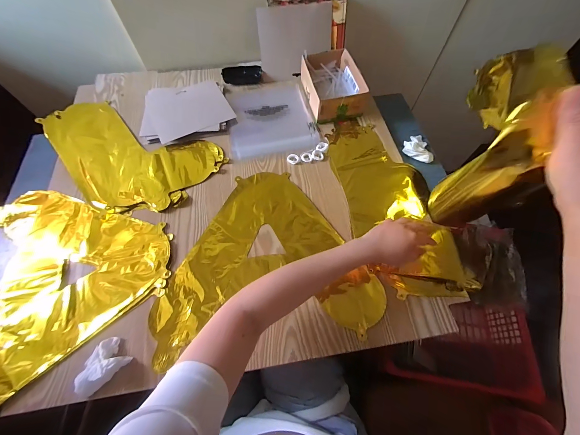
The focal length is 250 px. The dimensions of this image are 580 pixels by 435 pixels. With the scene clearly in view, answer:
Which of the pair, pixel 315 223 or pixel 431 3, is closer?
pixel 315 223

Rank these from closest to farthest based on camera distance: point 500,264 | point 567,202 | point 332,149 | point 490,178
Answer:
point 567,202
point 490,178
point 332,149
point 500,264

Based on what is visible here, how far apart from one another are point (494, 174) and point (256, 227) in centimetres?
38.3

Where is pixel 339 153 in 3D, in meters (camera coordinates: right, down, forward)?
(0.118, -0.152, 0.594)

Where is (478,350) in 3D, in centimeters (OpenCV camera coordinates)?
(53.7, 38.0, 71.4)

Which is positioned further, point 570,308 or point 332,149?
point 332,149

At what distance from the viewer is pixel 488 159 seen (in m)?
0.267

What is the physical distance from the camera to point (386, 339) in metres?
0.413

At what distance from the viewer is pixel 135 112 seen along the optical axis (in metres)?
0.661

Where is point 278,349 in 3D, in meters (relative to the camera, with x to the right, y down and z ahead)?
(-0.019, 0.216, 0.411)

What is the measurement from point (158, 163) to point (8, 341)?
41.0 cm

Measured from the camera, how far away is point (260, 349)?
413 millimetres

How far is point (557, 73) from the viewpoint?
0.213 metres

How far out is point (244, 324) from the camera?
0.308m

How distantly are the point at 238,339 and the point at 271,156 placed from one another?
42.1 cm

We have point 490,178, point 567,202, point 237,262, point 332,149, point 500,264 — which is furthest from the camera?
point 500,264

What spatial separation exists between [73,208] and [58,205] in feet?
0.103

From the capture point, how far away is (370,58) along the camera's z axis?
0.831 m

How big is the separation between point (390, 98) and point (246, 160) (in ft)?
1.529

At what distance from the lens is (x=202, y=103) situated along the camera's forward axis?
659 millimetres

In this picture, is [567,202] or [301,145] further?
[301,145]

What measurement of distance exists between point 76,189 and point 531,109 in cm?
77.9

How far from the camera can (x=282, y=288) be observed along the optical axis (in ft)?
1.095
